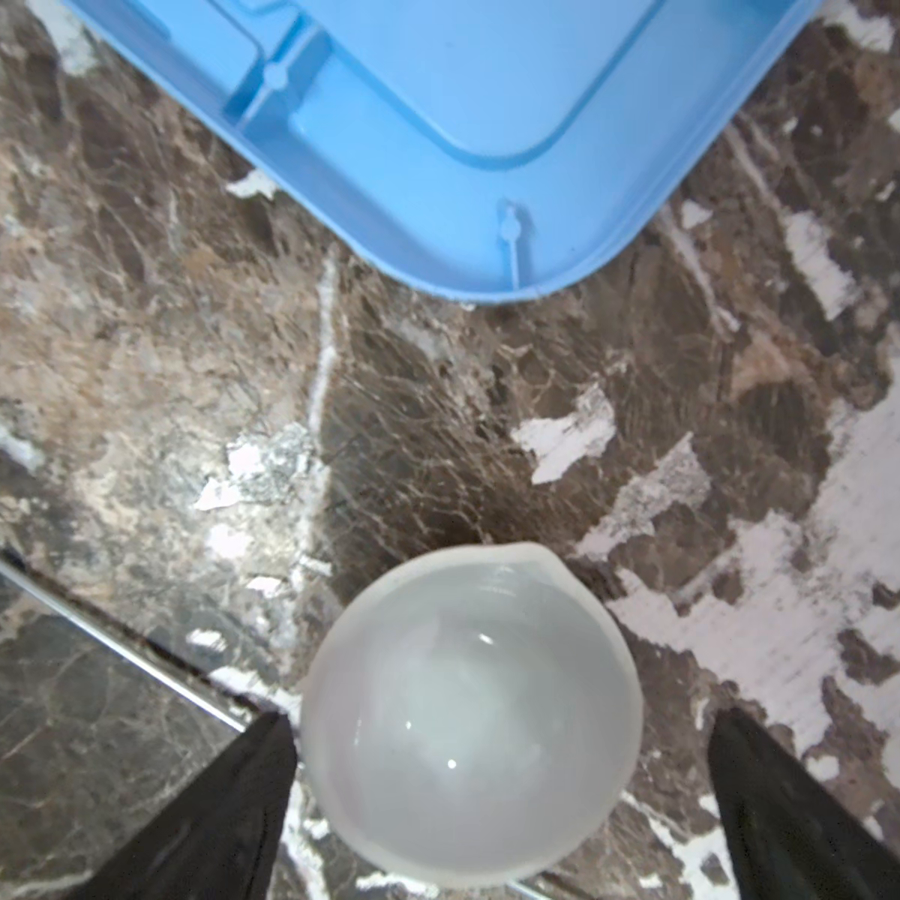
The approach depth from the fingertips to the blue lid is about 2 inches.
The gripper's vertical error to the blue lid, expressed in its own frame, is 4 inches up.
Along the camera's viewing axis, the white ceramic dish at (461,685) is 4 inches out.
